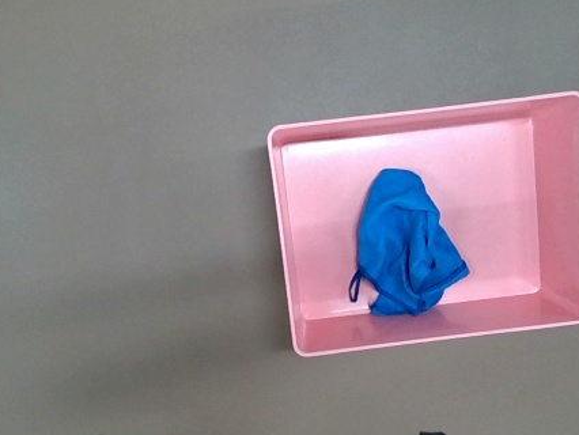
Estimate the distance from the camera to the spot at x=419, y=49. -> roughly 24.3 in
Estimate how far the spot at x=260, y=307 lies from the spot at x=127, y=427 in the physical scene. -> roughly 9.2 in
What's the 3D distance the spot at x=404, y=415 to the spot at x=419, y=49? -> roughly 17.6 in
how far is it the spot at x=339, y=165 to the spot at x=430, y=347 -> roughly 9.9 in
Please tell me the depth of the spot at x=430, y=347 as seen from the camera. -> roughly 25.4 in
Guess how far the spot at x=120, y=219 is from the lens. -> roughly 25.0 in
